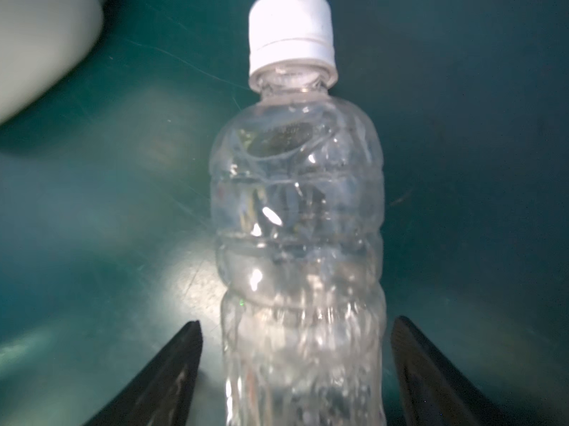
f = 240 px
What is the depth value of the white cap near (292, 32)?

Looks like 68 millimeters.

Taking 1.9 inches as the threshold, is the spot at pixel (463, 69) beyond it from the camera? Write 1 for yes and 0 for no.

1

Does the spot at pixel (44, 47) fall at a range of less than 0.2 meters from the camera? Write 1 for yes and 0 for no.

1

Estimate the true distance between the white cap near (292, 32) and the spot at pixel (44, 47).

About 120 millimeters.

